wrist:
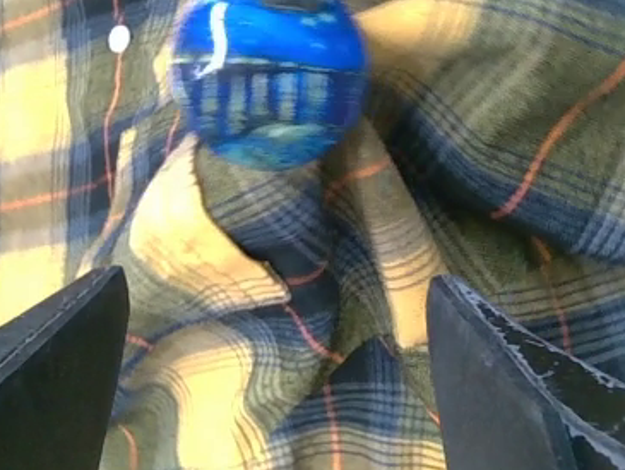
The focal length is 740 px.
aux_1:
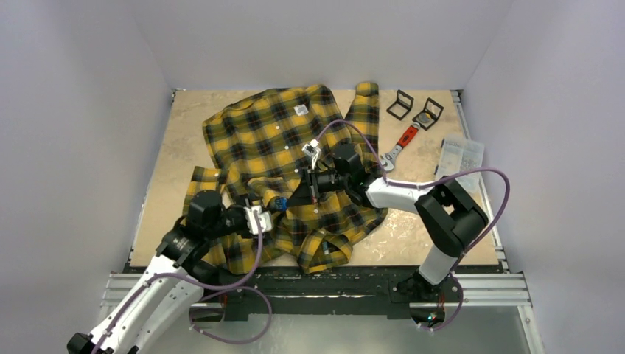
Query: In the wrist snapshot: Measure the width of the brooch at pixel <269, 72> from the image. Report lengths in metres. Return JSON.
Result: {"answer_m": 0.045}
